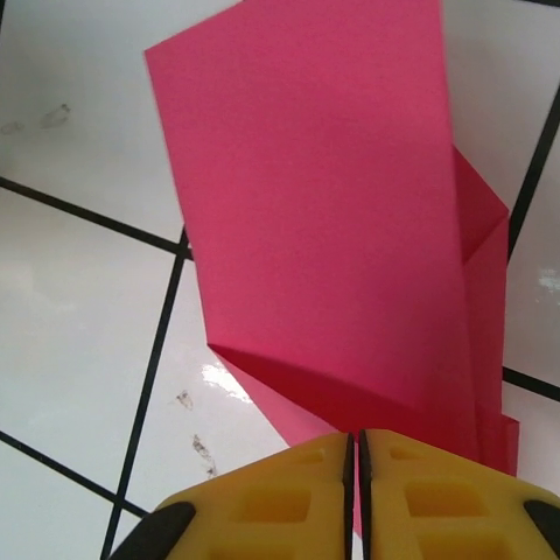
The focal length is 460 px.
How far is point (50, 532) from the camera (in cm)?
18.5
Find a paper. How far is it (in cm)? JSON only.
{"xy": [351, 280], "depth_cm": 12.2}
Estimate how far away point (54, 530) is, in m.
0.184
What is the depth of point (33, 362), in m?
0.180
